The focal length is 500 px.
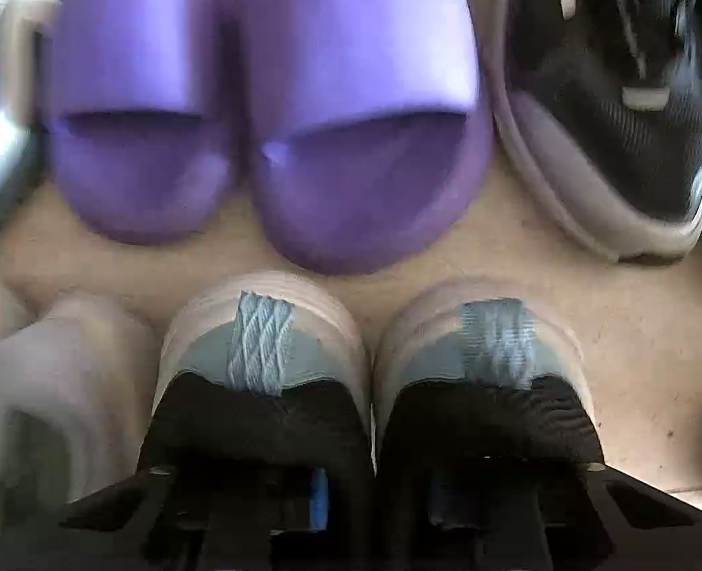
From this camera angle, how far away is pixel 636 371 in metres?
0.217

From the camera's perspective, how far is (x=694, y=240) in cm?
17.7

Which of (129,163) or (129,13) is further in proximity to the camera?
(129,163)

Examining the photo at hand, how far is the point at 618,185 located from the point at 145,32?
20.1 cm

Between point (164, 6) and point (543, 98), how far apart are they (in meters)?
0.162

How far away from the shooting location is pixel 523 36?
0.632ft

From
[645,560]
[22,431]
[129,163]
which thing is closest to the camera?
[645,560]

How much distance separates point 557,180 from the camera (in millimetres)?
196

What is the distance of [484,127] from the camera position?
0.210 metres

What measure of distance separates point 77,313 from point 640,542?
19.9 centimetres

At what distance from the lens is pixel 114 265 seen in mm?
238

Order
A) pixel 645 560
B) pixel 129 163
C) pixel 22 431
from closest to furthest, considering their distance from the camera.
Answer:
pixel 645 560
pixel 22 431
pixel 129 163

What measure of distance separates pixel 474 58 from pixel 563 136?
49 mm

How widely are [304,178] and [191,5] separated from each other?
9.2cm

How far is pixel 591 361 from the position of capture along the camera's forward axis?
21.9cm

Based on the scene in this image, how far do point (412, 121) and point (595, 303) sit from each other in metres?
0.121

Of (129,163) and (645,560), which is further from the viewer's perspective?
(129,163)

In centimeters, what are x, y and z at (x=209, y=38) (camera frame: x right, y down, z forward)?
(-6.1, -10.6, 19.1)

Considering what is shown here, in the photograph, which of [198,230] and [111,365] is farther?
[198,230]

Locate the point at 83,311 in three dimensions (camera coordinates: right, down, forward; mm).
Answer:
(-109, 9, 183)

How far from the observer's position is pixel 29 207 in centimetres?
24.5

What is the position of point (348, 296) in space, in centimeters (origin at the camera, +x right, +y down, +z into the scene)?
(-0.1, 0.5, 22.6)

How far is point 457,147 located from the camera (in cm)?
20.4
